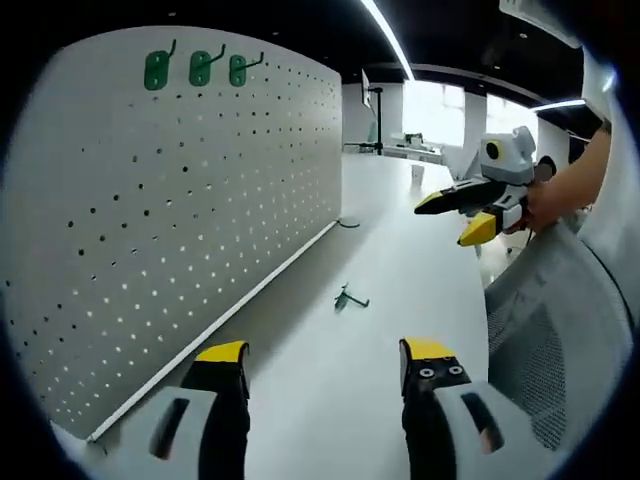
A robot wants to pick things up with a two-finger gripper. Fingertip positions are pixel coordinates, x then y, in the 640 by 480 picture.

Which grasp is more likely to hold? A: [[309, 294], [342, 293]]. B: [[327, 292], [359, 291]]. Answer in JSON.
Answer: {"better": "B", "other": "finger_hits_object"}

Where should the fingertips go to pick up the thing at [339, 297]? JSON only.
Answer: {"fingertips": [[326, 294], [354, 308]]}

